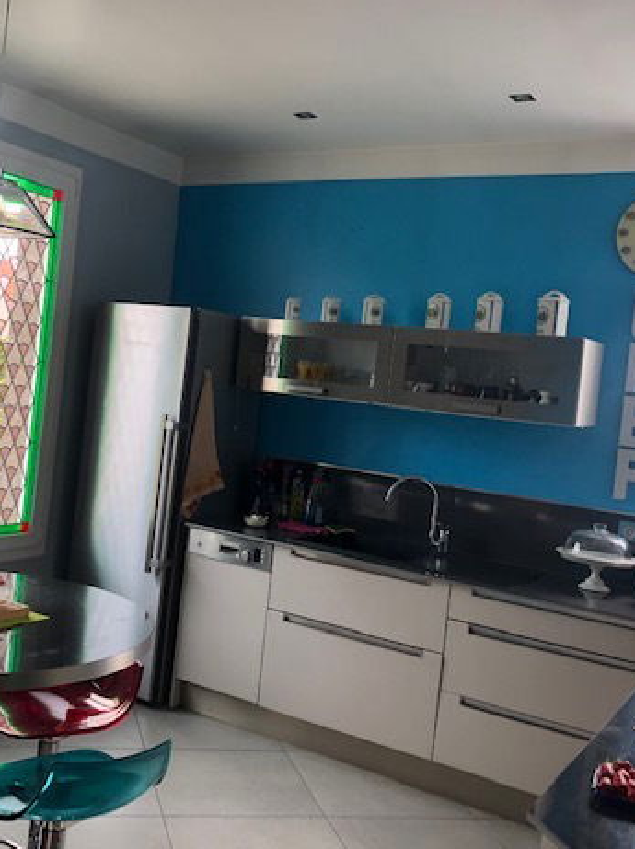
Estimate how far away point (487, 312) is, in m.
4.020
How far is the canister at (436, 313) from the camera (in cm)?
413.0
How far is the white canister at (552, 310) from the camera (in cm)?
391.3
